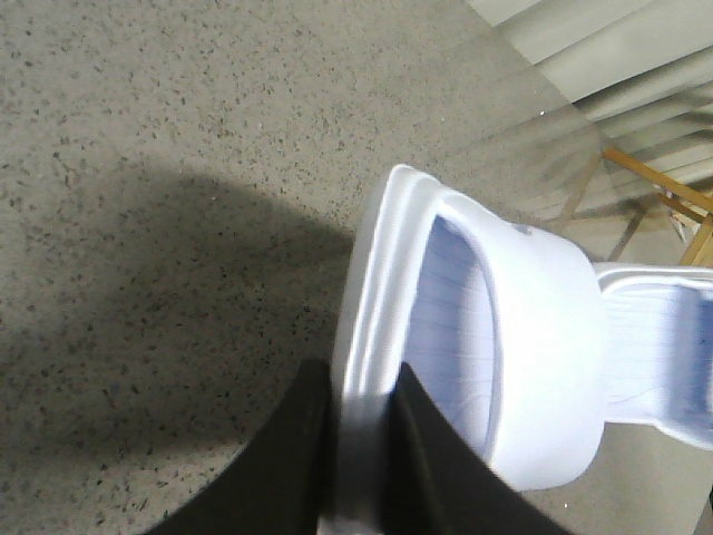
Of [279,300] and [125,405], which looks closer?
[125,405]

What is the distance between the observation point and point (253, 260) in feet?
0.79

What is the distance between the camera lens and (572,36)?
2.160 ft

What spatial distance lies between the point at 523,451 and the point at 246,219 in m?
0.15

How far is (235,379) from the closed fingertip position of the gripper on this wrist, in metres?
0.12

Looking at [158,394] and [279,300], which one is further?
[279,300]

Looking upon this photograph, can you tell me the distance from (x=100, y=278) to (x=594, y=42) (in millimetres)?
707

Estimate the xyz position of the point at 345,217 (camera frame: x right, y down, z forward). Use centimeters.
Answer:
(-0.6, -1.5, 30.5)

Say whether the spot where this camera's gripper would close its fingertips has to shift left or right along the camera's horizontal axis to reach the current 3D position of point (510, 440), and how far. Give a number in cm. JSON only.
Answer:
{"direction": "right", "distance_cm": 3.9}

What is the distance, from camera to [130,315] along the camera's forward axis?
0.624 feet

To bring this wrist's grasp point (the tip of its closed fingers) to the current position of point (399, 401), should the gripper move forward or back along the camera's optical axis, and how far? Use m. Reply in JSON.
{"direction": "back", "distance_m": 0.021}

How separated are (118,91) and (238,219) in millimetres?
68

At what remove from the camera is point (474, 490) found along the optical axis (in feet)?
0.23

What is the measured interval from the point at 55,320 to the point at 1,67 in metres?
0.08

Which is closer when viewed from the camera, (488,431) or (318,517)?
(318,517)

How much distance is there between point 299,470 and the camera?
0.07m

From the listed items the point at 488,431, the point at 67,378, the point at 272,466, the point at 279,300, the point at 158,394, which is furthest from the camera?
the point at 279,300

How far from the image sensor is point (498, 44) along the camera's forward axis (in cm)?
62.3

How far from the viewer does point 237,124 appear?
0.26 metres

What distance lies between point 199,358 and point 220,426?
0.03m

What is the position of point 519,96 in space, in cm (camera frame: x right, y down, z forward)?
(18.8, -17.3, 64.1)

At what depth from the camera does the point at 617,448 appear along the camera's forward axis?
599 millimetres

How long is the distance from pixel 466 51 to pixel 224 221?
0.38 metres

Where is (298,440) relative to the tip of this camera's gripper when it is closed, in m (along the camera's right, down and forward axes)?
(-0.008, -0.004, -0.035)

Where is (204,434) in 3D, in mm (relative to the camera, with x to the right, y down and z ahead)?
(-56, 69, 201)

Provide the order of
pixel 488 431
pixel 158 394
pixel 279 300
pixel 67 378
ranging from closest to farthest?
pixel 488 431, pixel 67 378, pixel 158 394, pixel 279 300

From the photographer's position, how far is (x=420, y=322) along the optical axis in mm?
166
